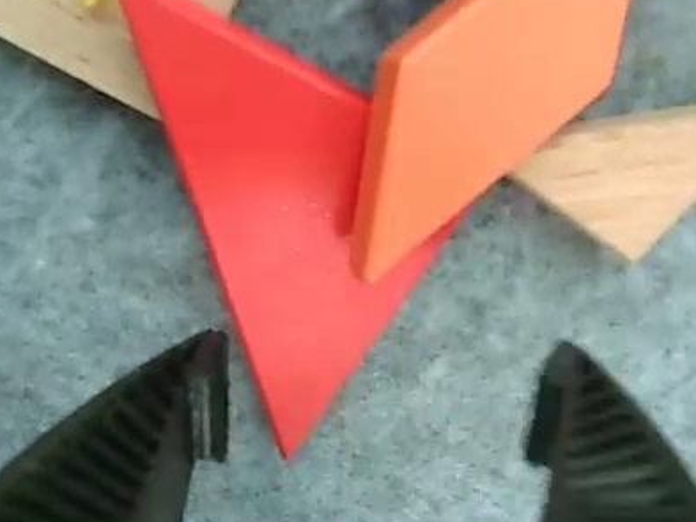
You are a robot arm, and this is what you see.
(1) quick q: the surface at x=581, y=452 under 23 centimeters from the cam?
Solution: yes
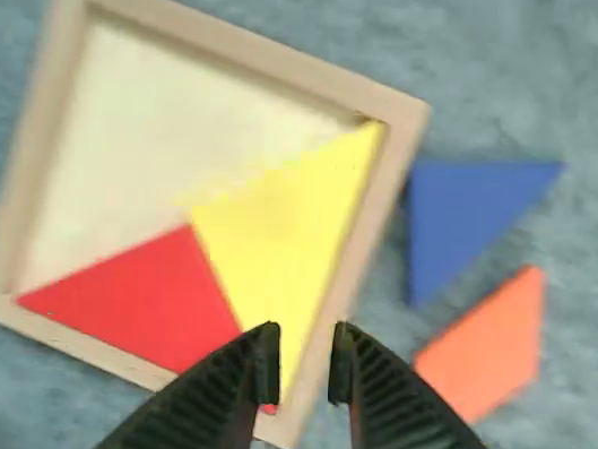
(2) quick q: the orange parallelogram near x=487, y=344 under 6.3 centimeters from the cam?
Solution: no
